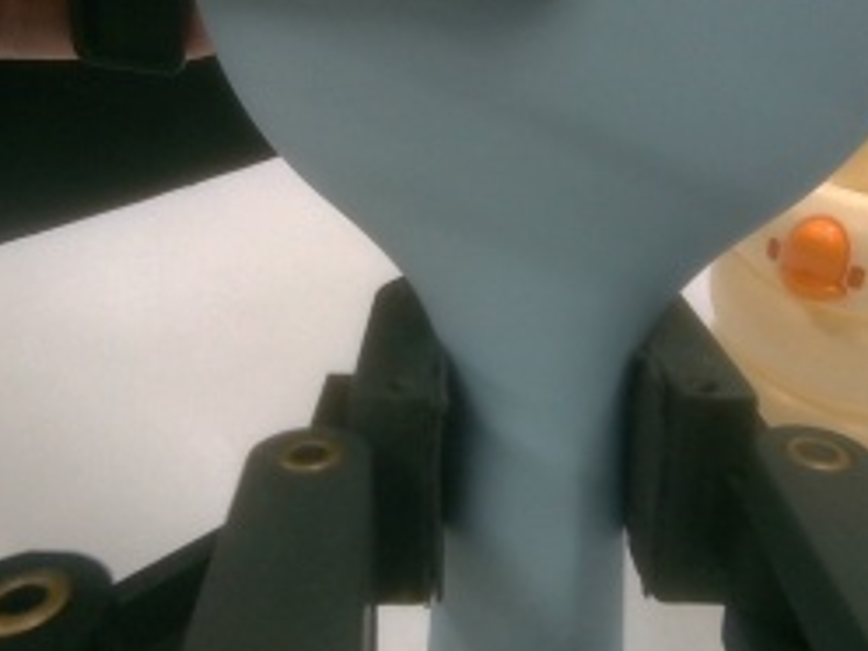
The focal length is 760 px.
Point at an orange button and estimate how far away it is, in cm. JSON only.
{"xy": [817, 253], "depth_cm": 19.2}
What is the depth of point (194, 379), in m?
0.31
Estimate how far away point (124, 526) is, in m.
0.25
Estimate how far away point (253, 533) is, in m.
0.06
